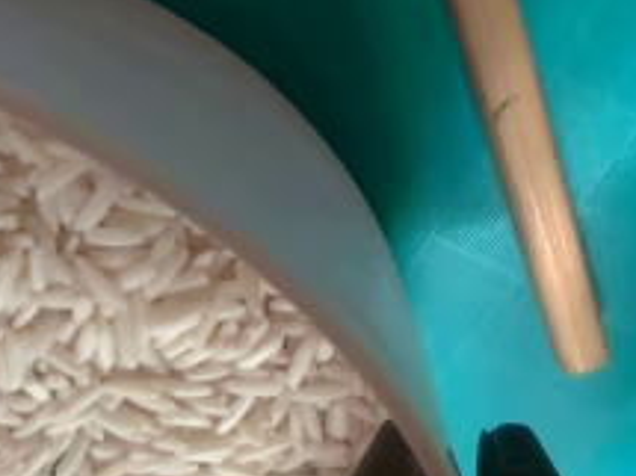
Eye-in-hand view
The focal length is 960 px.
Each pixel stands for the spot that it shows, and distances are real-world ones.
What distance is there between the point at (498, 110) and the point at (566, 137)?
Best guess: 1.1 cm.
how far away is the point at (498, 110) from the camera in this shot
It's about 9.7 cm away.
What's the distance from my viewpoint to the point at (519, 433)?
It's 8.8 cm away.
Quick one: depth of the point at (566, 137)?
Roughly 10.4 cm from the viewpoint.
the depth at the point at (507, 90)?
The camera is 9.5 cm from the point at (507, 90).
